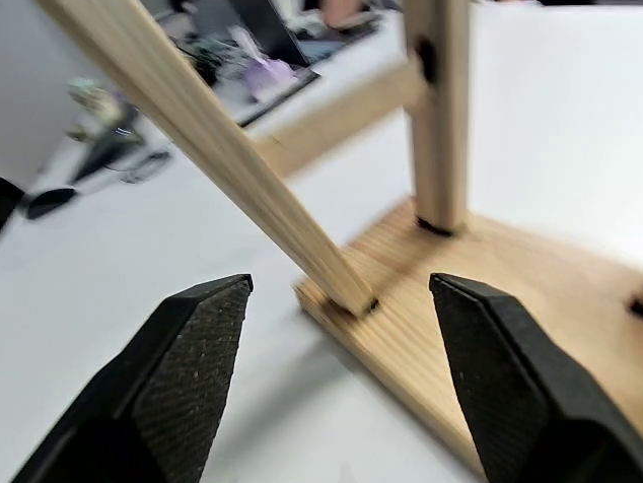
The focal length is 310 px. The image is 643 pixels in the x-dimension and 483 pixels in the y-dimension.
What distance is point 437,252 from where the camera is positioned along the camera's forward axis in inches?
8.63

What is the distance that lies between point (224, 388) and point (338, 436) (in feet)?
0.411

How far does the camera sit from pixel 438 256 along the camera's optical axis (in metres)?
0.217

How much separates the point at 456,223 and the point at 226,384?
0.195 metres

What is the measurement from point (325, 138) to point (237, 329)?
9.6 centimetres

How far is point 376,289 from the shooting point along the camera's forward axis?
21.3 centimetres

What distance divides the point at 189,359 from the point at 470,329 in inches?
2.49

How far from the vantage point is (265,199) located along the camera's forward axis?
0.444 ft

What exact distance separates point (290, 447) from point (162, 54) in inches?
7.83

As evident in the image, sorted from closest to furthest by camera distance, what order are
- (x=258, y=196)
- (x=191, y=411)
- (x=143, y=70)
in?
(x=191, y=411) → (x=143, y=70) → (x=258, y=196)

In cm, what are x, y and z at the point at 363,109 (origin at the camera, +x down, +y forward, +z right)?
(-6.4, 15.5, 2.1)

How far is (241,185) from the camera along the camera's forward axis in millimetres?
128

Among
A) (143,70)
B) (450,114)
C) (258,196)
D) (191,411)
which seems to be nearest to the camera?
(191,411)

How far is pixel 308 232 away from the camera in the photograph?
0.515 feet

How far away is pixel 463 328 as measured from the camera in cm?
7.4

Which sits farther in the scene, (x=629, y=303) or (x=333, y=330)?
(x=333, y=330)

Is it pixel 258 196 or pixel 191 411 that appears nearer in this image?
pixel 191 411

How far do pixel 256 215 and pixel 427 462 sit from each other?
0.150m

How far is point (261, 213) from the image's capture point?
13.9cm

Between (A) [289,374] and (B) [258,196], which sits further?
(A) [289,374]

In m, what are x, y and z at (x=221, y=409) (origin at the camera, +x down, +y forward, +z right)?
(0.043, 0.078, -0.026)

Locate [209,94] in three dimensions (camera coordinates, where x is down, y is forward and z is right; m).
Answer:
(-0.051, 0.112, -0.039)

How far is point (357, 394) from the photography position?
186 mm
